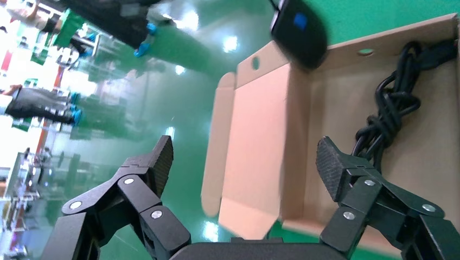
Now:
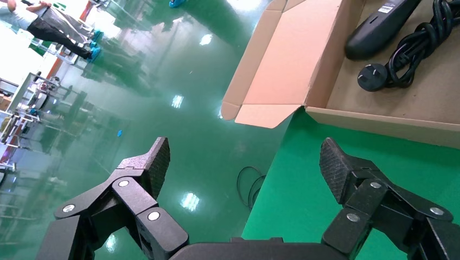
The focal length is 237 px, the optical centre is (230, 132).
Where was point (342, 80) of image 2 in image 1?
[311, 172]
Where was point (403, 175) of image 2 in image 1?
out of view
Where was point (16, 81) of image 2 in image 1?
[6, 165]
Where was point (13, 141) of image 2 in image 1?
[19, 224]
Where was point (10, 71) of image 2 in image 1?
out of view
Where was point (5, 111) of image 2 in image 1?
[2, 198]
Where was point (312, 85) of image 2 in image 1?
[281, 194]
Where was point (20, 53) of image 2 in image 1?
[4, 135]
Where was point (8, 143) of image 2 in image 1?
[14, 228]
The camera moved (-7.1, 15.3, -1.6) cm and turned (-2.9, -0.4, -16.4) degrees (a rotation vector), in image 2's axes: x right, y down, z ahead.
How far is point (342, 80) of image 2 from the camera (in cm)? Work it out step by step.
Same point in image 1: (311, 172)
Lens distortion: small
Without the rotation = (311, 172) rotated by (2.9, 0.4, 16.4) degrees = (299, 181)
Shift in y = 181 - 80 = 101 px
Pixels from centre = 181 - 132 = 49 px
Depth = (focal length · move down - pixels from centre · move ahead) / shift = (237 · 15.3 - 49 · (-1.6)) / 101 = (3626.1 - (-78.4)) / 101 = 3704.5 / 101 = 36.7 cm
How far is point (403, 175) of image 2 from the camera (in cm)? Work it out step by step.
Same point in image 1: out of view, so can't triangulate
Depth by eye ≈ 27.0 cm
